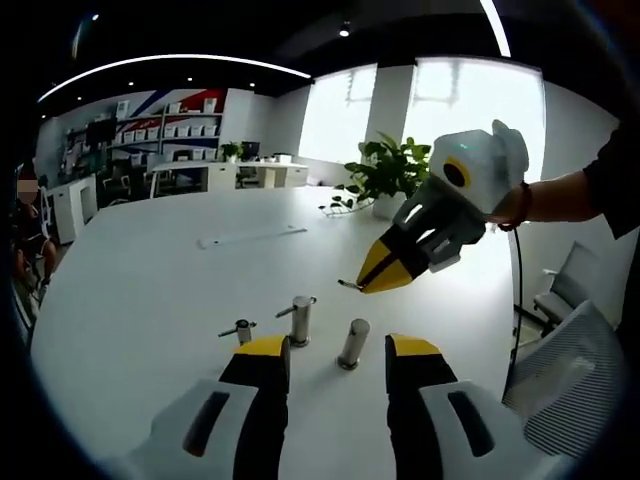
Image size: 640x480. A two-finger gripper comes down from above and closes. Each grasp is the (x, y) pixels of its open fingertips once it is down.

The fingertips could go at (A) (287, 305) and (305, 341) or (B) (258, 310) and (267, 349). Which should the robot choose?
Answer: A

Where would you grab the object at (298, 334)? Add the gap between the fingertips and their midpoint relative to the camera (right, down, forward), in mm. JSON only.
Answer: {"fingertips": [[262, 331], [327, 314]], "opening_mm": 82, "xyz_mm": [-40, 89, 224]}

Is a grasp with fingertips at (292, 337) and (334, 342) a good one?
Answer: No

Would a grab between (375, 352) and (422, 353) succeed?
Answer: No

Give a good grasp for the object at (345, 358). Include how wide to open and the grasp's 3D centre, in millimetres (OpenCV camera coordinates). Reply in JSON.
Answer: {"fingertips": [[327, 340], [379, 345]], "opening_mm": 56, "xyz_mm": [22, 106, 205]}

